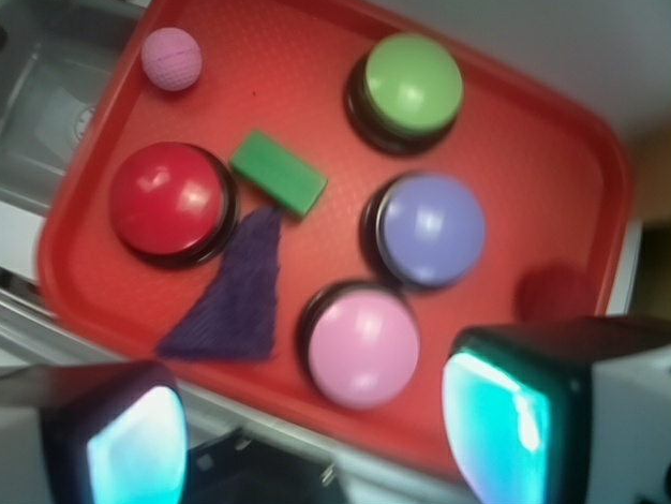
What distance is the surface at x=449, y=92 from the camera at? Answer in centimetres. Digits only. 24.4
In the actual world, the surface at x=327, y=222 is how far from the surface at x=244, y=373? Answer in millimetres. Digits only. 119
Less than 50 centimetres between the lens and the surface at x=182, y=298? yep
